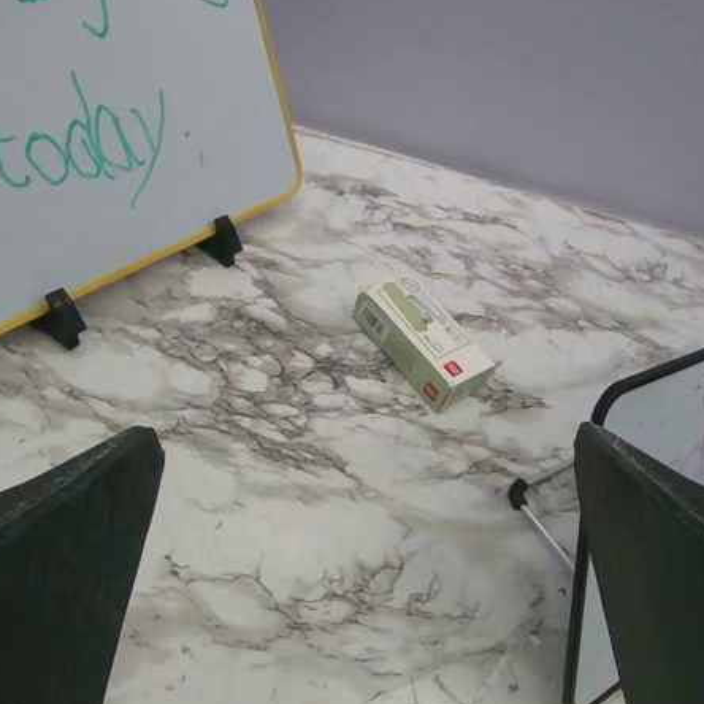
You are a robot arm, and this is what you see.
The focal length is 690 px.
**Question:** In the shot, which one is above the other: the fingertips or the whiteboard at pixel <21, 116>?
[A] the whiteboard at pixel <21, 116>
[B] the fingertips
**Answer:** A

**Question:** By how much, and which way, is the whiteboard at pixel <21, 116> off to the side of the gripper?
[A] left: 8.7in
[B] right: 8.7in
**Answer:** A

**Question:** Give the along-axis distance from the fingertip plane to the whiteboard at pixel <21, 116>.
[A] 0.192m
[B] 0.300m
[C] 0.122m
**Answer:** B

